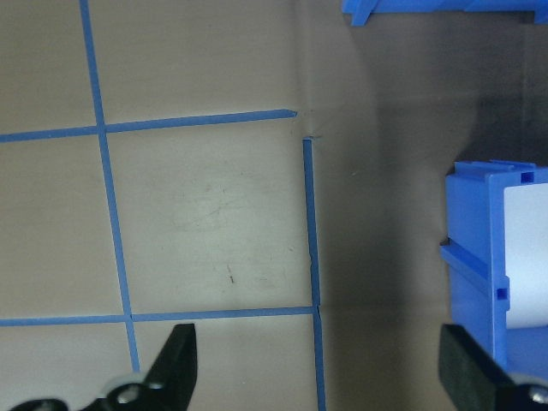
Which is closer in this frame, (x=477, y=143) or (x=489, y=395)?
(x=489, y=395)

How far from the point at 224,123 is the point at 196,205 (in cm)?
10.3

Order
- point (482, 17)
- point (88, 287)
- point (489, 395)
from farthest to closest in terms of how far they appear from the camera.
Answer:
point (88, 287)
point (482, 17)
point (489, 395)

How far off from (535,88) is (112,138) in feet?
1.574

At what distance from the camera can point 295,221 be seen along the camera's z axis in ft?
1.549

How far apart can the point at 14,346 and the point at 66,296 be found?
110mm

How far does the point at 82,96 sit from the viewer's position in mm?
464

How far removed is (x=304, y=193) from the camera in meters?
0.466

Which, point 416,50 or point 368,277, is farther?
point 368,277

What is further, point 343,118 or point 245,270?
point 245,270

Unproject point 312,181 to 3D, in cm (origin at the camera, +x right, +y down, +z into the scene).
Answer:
(4.1, -2.9, 46.2)

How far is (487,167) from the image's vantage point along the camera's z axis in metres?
0.384

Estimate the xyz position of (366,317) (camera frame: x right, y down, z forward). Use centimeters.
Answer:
(10.9, 13.7, 48.6)

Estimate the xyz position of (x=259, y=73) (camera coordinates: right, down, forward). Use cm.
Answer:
(-2.1, -14.9, 44.6)

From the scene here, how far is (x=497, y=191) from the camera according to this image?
33.4cm

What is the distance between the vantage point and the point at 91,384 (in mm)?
532

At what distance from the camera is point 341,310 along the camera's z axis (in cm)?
48.7

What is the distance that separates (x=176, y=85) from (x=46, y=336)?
372 millimetres

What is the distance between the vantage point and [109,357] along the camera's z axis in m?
0.522

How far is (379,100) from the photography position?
0.442 meters

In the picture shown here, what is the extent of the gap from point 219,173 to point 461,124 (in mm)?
279

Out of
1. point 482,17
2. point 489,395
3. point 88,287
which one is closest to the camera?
point 489,395

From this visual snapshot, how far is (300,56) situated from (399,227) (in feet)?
0.738
